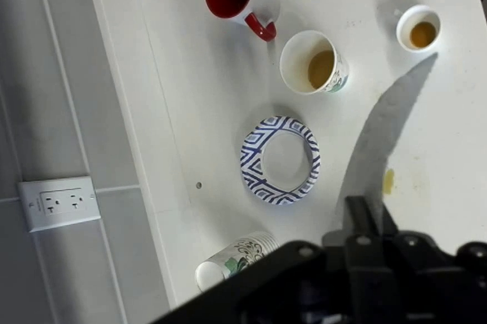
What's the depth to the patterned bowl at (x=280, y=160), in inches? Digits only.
28.5
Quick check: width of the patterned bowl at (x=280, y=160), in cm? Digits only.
14.6
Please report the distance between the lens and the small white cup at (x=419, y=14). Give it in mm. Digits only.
583
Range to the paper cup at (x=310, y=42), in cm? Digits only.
59.5
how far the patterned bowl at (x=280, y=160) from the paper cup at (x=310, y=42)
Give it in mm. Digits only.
214
